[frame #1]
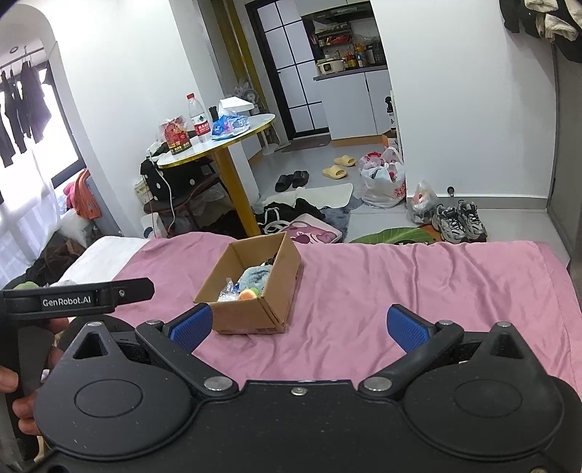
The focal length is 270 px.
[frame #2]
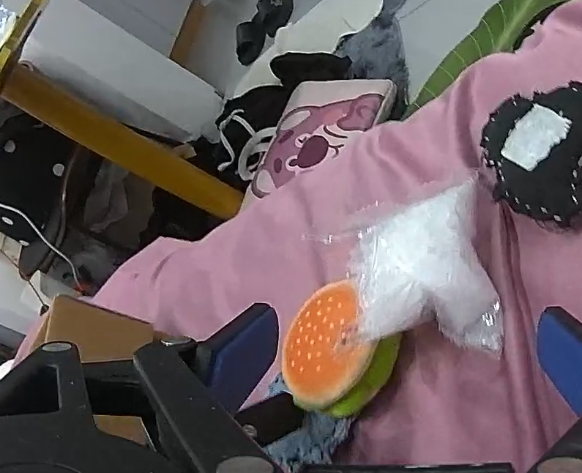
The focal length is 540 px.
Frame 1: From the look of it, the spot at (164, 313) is 0.595 m from the camera.
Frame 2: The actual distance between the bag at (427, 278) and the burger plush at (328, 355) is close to 0.061 m.
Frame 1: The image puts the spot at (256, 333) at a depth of 0.479 m.
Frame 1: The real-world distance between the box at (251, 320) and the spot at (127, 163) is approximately 1.505 m.
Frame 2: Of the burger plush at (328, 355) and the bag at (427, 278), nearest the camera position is the bag.
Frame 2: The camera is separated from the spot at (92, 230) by 1.351 m.
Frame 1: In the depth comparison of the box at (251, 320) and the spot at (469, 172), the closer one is the box at (251, 320).
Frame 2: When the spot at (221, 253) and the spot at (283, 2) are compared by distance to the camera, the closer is the spot at (221, 253).
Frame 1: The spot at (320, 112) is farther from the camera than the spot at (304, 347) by 2.429 m.
